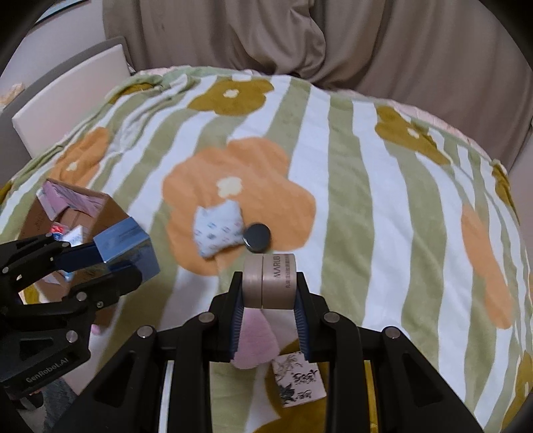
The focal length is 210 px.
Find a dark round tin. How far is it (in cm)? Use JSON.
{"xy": [257, 236], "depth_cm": 26.5}
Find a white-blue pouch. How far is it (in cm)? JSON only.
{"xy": [218, 230], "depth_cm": 24.9}
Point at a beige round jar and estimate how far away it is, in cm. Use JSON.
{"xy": [269, 280], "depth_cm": 10.4}
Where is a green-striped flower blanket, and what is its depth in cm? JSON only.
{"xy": [350, 167], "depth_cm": 33.8}
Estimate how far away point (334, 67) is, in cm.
54.1
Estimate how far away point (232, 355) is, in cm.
6.6
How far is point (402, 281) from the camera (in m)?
0.24
